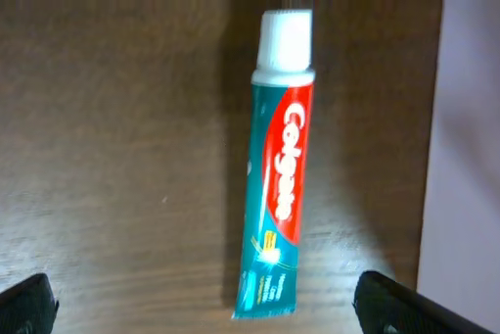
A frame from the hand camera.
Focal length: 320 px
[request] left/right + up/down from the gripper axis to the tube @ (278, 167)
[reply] right: 27 mm / up: 23 mm
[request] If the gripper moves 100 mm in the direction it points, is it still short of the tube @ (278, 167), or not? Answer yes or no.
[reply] no
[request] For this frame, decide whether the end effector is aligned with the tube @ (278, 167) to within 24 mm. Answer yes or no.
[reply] no
